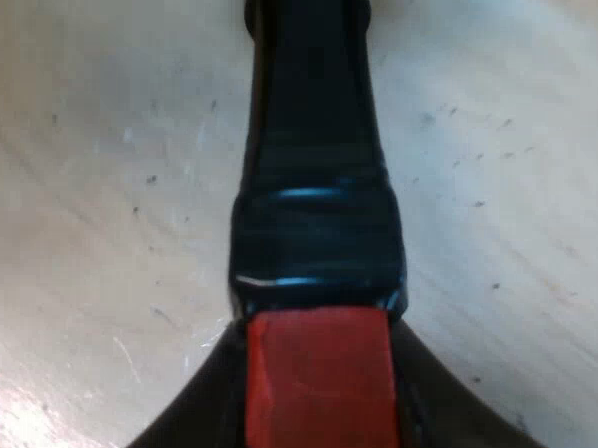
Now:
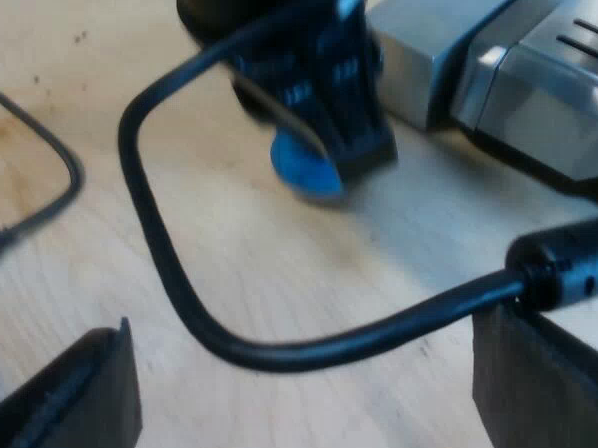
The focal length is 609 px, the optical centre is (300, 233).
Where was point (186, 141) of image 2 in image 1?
out of view
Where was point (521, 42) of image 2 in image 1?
out of view
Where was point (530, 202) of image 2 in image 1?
out of view
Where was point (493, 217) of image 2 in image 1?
out of view
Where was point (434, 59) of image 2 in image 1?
out of view
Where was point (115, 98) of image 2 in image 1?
out of view
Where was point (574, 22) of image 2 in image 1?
out of view
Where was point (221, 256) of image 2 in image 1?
out of view
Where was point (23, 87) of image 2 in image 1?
out of view
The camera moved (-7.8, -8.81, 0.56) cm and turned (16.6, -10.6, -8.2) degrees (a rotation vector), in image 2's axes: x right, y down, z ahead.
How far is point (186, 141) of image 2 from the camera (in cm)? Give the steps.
Same point in image 1: out of view, so can't triangulate
Depth ~ 35.7 cm
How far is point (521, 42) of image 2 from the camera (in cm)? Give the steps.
Same point in image 1: out of view, so can't triangulate
Depth ~ 29.0 cm
